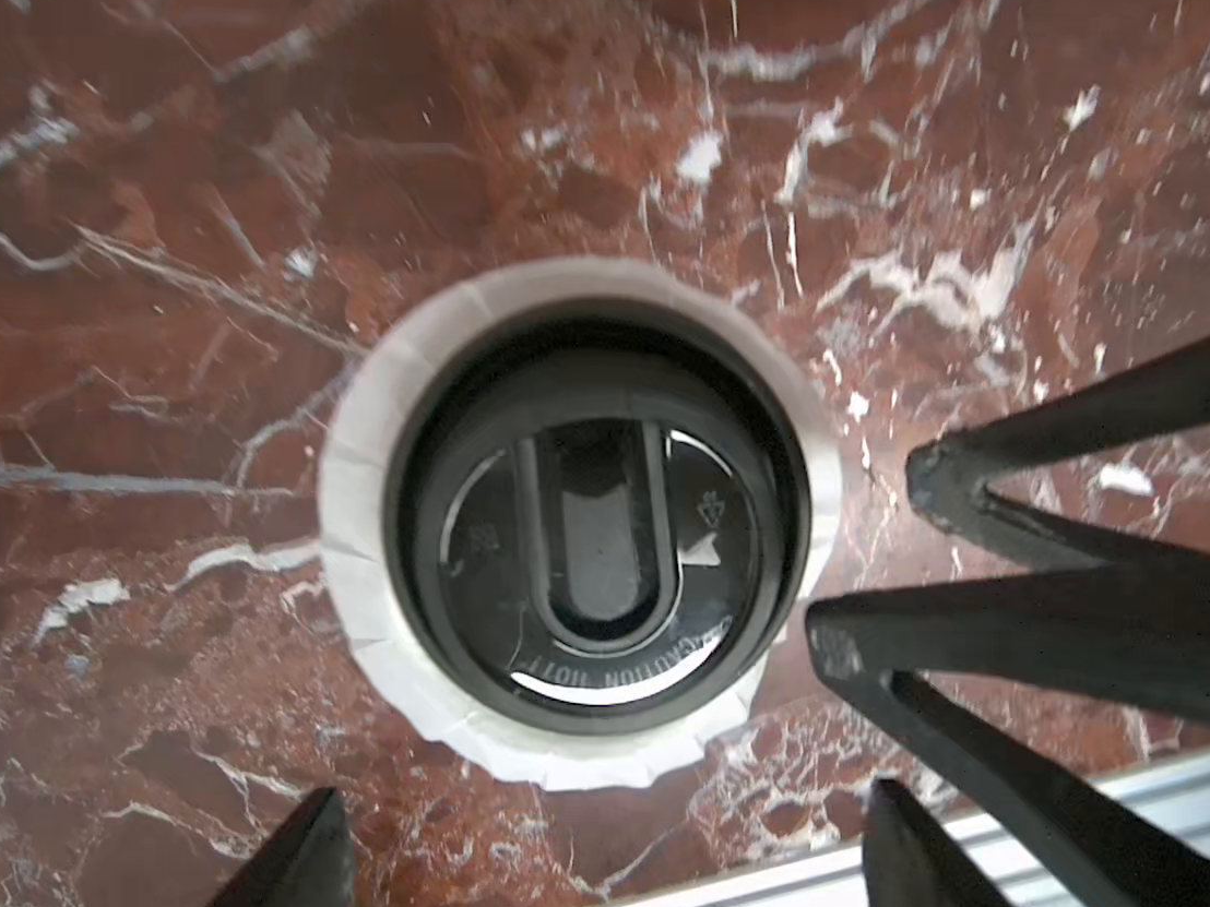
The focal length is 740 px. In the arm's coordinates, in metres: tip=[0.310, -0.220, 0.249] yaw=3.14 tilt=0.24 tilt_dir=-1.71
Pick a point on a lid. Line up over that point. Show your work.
Lid: pixel (589, 539)
Going straight down, the gripper lands at: (586, 627)
Offset right in the picture ≈ 0.001 m
Offset up in the picture ≈ 0.017 m
Picture right, in the arm's axes = (cos(yaw), sin(yaw)) = (cos(3.14), sin(3.14)) = (-1.000, 0.002)
Picture up, in the arm's axes = (-sin(yaw), cos(yaw)) = (-0.002, -1.000)
Move = offset right × picture right + offset up × picture up = 0.001 × (-1.000, 0.002) + 0.017 × (-0.002, -1.000) = (-0.001, -0.017) m
Target = tip + move = (0.310, -0.220) + (-0.001, -0.017) = (0.309, -0.237) m
Length of the move = √((-0.001)² + (-0.017)²) = 0.017 m
Lined up before moving (within 0.02 m)? 0.017 < 0.02, so yes
